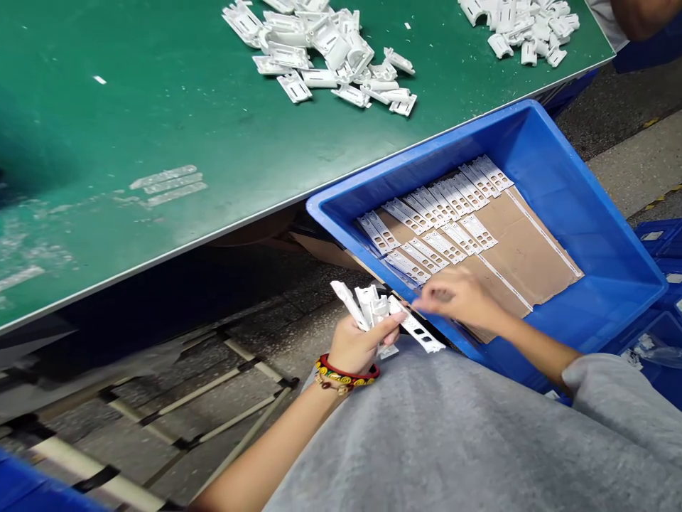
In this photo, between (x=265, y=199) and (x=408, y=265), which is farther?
(x=408, y=265)

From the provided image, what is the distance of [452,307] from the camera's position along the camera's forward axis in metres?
0.24

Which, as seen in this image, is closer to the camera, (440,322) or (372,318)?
(372,318)

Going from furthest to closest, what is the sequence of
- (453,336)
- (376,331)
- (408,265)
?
(408,265), (453,336), (376,331)

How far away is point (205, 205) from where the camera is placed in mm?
361

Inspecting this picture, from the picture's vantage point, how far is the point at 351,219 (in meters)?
0.51

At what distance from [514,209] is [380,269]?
38.7 cm

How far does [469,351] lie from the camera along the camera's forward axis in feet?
0.99

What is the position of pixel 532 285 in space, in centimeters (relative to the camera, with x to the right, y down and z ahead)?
(44.6, 10.4, 45.2)

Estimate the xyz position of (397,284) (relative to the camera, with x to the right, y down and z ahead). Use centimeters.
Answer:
(6.8, 5.2, 31.8)

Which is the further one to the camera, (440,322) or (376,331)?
(440,322)

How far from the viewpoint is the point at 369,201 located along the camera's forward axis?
0.50 m

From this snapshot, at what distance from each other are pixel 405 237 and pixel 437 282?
25.0 centimetres

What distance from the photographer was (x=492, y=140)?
0.39 meters

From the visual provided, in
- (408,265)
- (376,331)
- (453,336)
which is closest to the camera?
(376,331)

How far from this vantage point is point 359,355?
0.27 metres

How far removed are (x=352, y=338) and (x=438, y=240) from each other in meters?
0.32

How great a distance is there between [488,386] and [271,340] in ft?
4.50

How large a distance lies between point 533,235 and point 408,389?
48.3 centimetres

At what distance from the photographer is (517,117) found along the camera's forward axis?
303mm

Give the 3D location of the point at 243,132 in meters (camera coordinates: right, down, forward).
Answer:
(-0.100, -0.187, 0.345)

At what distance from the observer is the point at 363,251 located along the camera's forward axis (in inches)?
12.81

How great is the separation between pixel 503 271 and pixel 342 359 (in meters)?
0.41
